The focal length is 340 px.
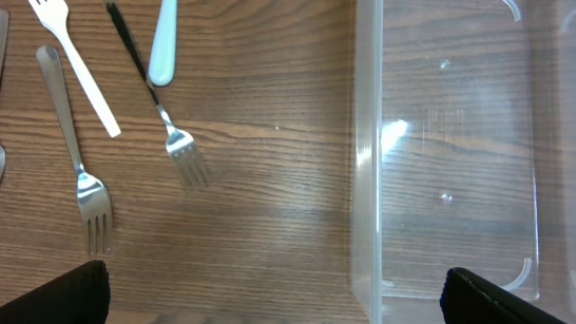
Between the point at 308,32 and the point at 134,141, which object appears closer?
the point at 134,141

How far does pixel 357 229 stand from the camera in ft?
0.962

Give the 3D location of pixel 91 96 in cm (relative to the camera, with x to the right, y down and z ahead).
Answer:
(-17.1, -5.7, 29.1)

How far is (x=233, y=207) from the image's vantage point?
288mm

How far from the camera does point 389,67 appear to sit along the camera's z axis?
1.021 feet

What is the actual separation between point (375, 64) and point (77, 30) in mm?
262

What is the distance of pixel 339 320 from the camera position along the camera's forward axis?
11.16 inches

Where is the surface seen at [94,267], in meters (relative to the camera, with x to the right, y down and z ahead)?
(-0.051, 0.028, 0.088)

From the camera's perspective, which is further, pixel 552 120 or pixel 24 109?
pixel 552 120

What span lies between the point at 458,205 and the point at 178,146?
0.810 feet

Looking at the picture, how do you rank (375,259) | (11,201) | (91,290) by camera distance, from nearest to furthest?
(91,290), (375,259), (11,201)

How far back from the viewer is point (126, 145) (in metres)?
0.288

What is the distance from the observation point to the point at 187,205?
286 millimetres

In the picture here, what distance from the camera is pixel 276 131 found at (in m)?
0.298

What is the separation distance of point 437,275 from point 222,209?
190 millimetres

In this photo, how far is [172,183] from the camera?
287mm

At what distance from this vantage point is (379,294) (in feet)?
0.652

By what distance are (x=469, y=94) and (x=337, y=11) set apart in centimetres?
14.3

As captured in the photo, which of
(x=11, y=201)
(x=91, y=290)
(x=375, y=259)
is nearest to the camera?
(x=91, y=290)

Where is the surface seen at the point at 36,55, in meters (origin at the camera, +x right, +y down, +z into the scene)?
(-0.222, -0.094, 0.292)

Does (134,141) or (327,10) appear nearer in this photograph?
(134,141)

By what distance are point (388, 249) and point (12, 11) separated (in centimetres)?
39.3

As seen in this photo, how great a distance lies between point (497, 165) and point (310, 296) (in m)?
0.200
